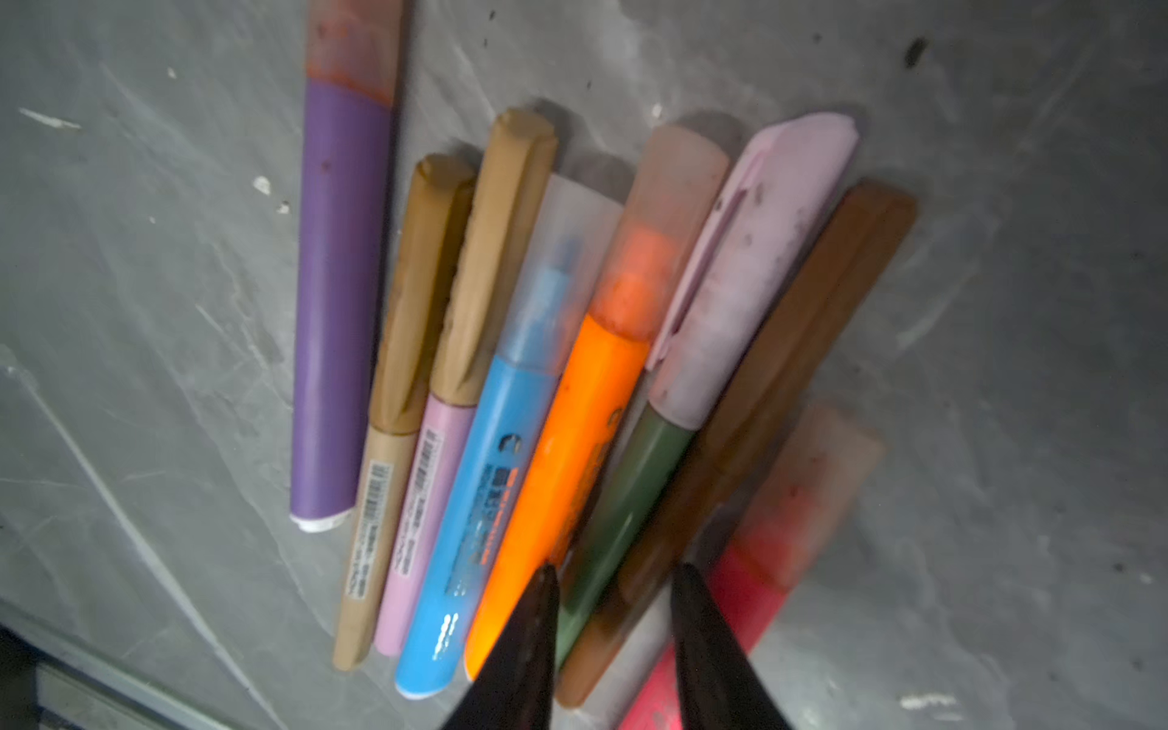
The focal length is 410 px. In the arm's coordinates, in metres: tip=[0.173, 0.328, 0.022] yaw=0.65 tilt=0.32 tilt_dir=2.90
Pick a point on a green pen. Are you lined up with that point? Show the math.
Green pen: pixel (625, 506)
Spot straight below the gripper: (606, 580)
Error right in the image: about 0.004 m
Error up in the image: about 0.018 m
Image right, in the arm's axes = (cos(yaw), sin(yaw)) = (cos(0.65), sin(0.65)) = (0.796, 0.605)
Image up, in the arm's axes = (-sin(yaw), cos(yaw)) = (-0.605, 0.796)
Move = error right * image right + error up * image up = 0.004 * (0.796, 0.605) + 0.018 * (-0.605, 0.796) = (-0.008, 0.017) m
New position = tip + move = (0.173, 0.328) + (-0.008, 0.017) = (0.165, 0.345) m
Distance to move = sqrt((-0.008)^2 + 0.017^2) = 0.019 m
Lined up (within 0.02 m)? 0.019 < 0.02, so yes
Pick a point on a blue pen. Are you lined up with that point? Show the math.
Blue pen: pixel (482, 482)
Spot straight below the gripper: (606, 580)
Error right in the image: about -0.027 m
Error up in the image: about 0.023 m
Image right, in the arm's axes = (cos(yaw), sin(yaw)) = (cos(0.65), sin(0.65)) = (0.796, 0.605)
Image up, in the arm's axes = (-sin(yaw), cos(yaw)) = (-0.605, 0.796)
Move = error right * image right + error up * image up = -0.027 * (0.796, 0.605) + 0.023 * (-0.605, 0.796) = (-0.035, 0.002) m
New position = tip + move = (0.173, 0.328) + (-0.035, 0.002) = (0.138, 0.330) m
Distance to move = sqrt((-0.035)^2 + 0.002^2) = 0.035 m
Lined up (within 0.02 m)? 0.035 >= 0.02, so no
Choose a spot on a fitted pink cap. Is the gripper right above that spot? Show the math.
Fitted pink cap: pixel (746, 272)
Spot straight below the gripper: (606, 580)
Error right in the image: about 0.027 m
Error up in the image: about 0.066 m
Image right, in the arm's axes = (cos(yaw), sin(yaw)) = (cos(0.65), sin(0.65)) = (0.796, 0.605)
Image up, in the arm's axes = (-sin(yaw), cos(yaw)) = (-0.605, 0.796)
Move = error right * image right + error up * image up = 0.027 * (0.796, 0.605) + 0.066 * (-0.605, 0.796) = (-0.018, 0.069) m
New position = tip + move = (0.173, 0.328) + (-0.018, 0.069) = (0.155, 0.397) m
Distance to move = sqrt((-0.018)^2 + 0.069^2) = 0.071 m
Lined up (within 0.02 m)? 0.071 >= 0.02, so no
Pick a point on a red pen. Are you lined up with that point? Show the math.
Red pen: pixel (746, 600)
Spot straight below the gripper: (606, 580)
Error right in the image: about 0.031 m
Error up in the image: about -0.001 m
Image right, in the arm's axes = (cos(yaw), sin(yaw)) = (cos(0.65), sin(0.65)) = (0.796, 0.605)
Image up, in the arm's axes = (-sin(yaw), cos(yaw)) = (-0.605, 0.796)
Move = error right * image right + error up * image up = 0.031 * (0.796, 0.605) + (-0.001) * (-0.605, 0.796) = (0.025, 0.018) m
New position = tip + move = (0.173, 0.328) + (0.025, 0.018) = (0.198, 0.346) m
Distance to move = sqrt(0.025^2 + 0.018^2) = 0.031 m
Lined up (within 0.02 m)? 0.031 >= 0.02, so no
